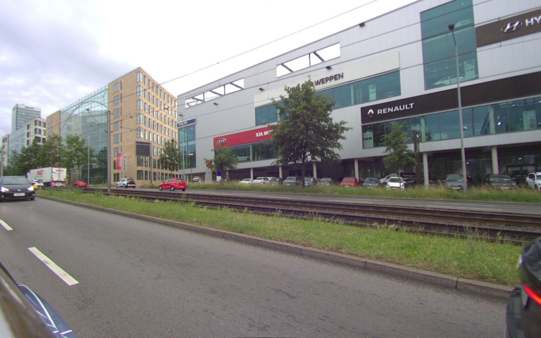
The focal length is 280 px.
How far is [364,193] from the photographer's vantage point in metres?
24.4

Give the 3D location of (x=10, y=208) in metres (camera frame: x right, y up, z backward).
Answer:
(-12.89, -1.95, -14.13)

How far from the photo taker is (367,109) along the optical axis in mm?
34731

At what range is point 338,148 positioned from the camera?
30498 mm

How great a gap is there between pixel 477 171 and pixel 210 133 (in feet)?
137

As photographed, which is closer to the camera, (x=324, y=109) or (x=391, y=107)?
(x=324, y=109)

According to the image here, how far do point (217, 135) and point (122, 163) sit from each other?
98.4ft

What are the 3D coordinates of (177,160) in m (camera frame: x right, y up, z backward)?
(-13.90, 1.10, -43.82)

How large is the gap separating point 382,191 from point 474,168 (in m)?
20.2

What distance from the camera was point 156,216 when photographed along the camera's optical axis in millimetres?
9190

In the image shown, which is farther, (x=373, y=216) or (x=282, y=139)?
(x=282, y=139)

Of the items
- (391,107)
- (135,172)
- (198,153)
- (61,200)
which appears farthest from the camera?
(135,172)

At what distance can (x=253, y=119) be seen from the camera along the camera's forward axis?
1850 inches

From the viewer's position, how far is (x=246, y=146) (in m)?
47.6

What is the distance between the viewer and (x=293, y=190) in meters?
29.3

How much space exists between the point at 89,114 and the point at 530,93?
128 ft

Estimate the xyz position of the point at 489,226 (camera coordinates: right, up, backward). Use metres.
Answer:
(6.46, -1.66, -8.16)

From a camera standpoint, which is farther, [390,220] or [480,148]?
[480,148]

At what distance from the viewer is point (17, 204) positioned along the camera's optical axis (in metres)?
16.2

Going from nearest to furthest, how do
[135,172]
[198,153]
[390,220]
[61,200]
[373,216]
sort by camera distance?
[390,220] → [373,216] → [61,200] → [198,153] → [135,172]

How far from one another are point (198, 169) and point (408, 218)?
1945 inches

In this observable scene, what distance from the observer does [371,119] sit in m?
34.4

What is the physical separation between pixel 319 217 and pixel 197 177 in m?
61.6
